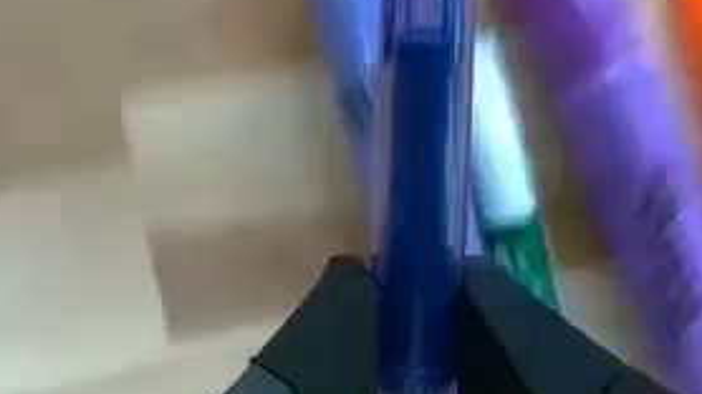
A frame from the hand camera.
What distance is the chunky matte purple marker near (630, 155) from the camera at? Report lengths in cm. ~13.0 cm.
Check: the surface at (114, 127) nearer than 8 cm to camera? No.
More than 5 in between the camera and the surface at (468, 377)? No.
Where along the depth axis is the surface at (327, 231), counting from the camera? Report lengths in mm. ~144 mm.
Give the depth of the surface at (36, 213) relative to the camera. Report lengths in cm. ~14.1 cm.
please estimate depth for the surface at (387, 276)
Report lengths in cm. ~9.5 cm.
